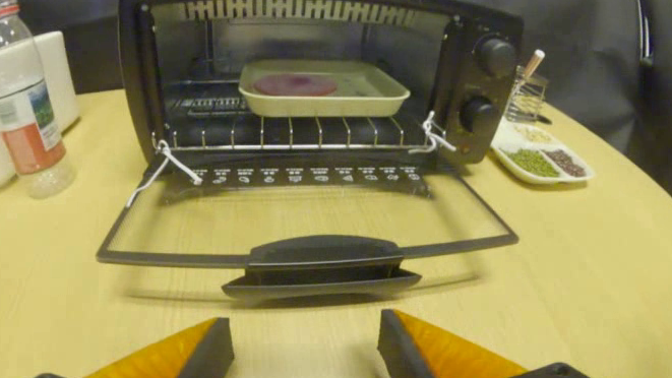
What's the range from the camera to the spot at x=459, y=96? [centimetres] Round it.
29
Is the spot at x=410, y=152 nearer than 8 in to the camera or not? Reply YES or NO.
NO
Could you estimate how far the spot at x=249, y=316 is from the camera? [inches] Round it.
8
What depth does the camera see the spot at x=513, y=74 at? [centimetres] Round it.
27
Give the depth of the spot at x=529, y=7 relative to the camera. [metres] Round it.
0.55
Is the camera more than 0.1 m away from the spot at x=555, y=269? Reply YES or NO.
YES
